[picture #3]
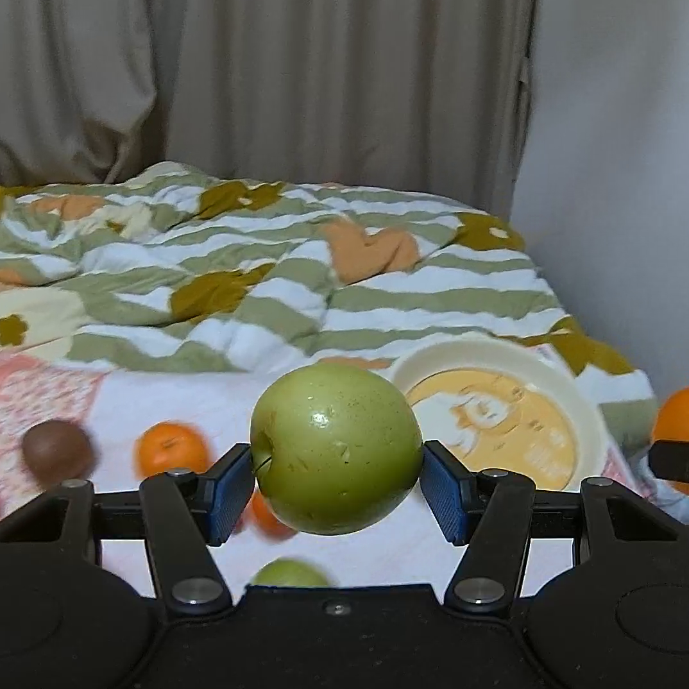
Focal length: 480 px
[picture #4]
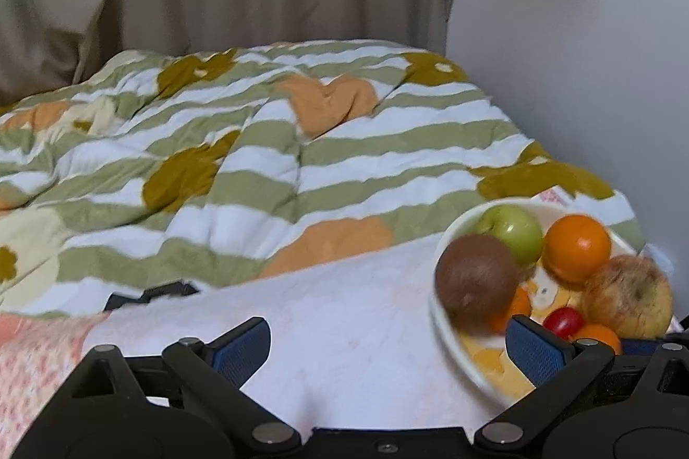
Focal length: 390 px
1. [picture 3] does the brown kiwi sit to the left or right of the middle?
left
